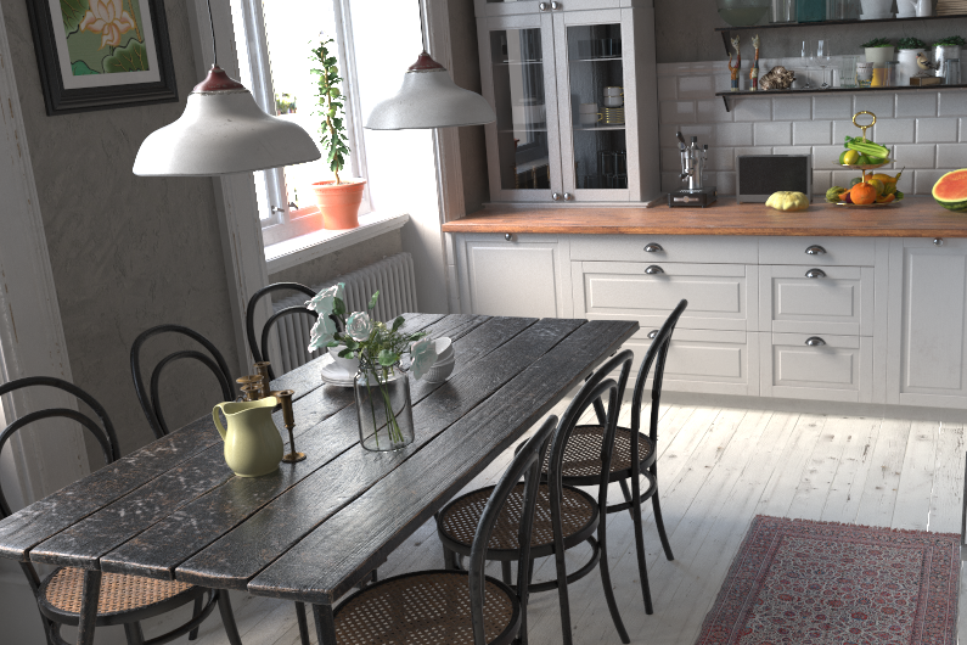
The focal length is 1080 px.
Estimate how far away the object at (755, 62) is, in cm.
513.6
